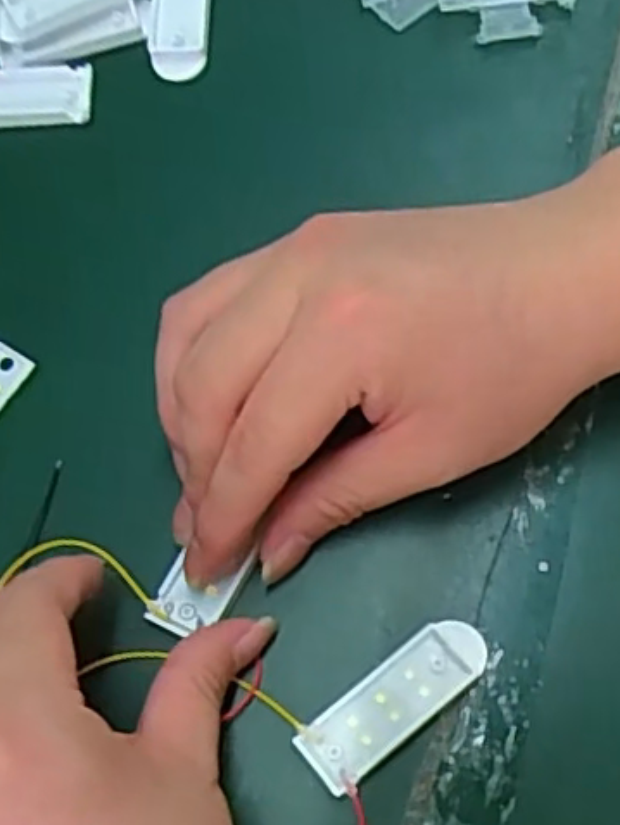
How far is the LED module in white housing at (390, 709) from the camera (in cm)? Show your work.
Opposite edges: (313, 770), (479, 632)
Actual span ≈ 5.9 cm
Span in pixels = √((479 - 313)² + (770 - 632)²) = 216 px
Focal length ≈ 980 px
Depth = focal length × actual span / span in pixels = 980 × 5.9 / 216 = 26.8 cm
